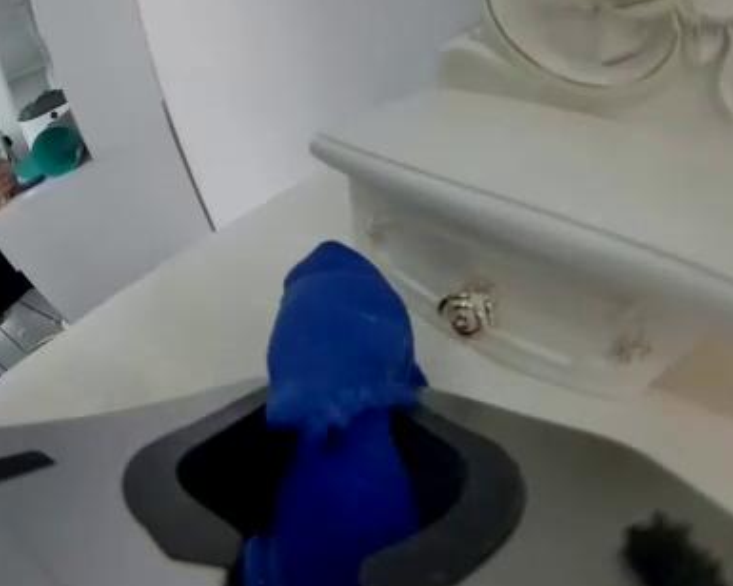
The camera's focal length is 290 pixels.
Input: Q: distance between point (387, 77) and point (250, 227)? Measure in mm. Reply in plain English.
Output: My estimate is 194 millimeters.
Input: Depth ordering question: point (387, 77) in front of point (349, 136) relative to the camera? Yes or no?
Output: No
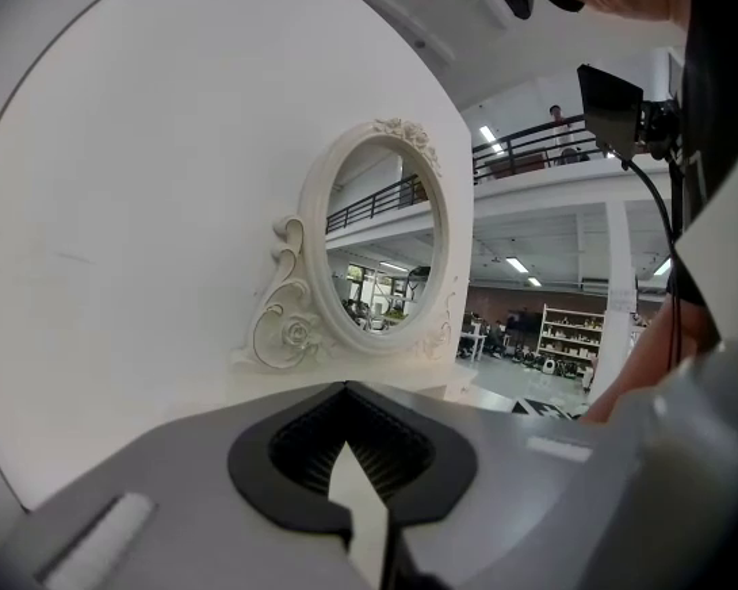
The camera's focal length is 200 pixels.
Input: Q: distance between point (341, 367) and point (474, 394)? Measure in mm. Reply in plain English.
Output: My estimate is 538 millimeters.
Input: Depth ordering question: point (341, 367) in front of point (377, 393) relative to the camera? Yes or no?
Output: No
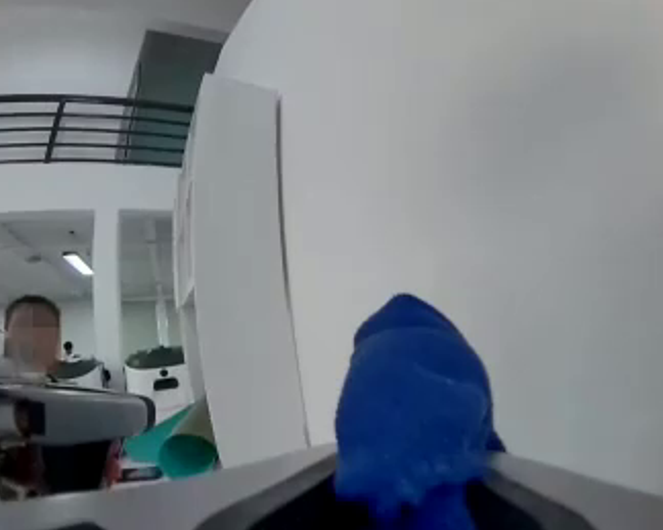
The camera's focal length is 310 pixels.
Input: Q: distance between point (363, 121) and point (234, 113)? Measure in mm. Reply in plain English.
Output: My estimate is 537 millimeters.
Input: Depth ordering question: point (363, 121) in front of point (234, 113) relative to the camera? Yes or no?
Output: Yes
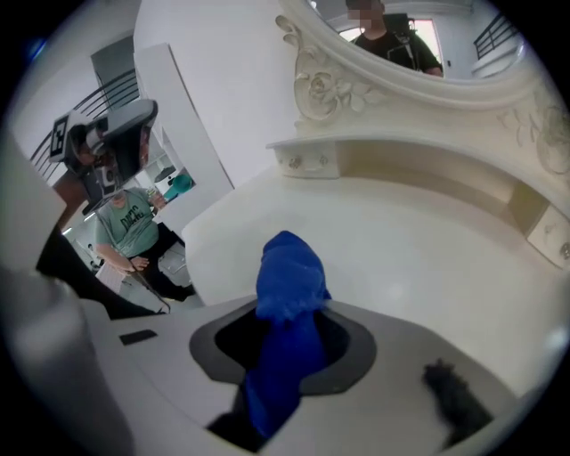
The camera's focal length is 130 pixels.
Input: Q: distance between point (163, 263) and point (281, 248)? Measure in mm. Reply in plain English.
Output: My estimate is 1891 millimeters.
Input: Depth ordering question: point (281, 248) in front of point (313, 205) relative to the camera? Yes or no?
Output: Yes
